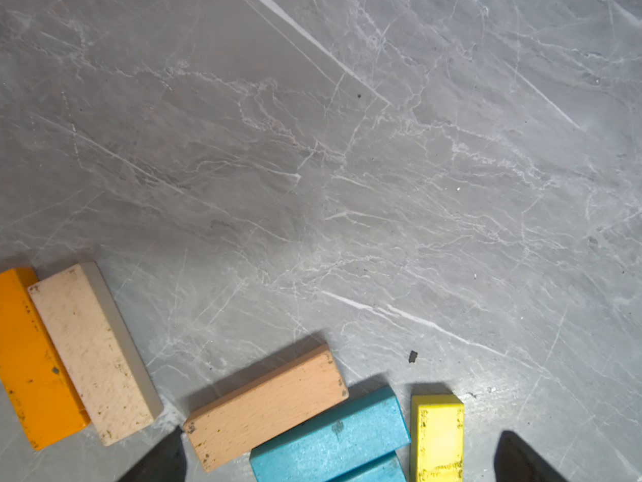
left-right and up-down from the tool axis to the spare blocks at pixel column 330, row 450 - left 0.8 centimeters / down 9.2 centimeters
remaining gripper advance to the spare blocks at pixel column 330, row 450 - 6.5 centimeters
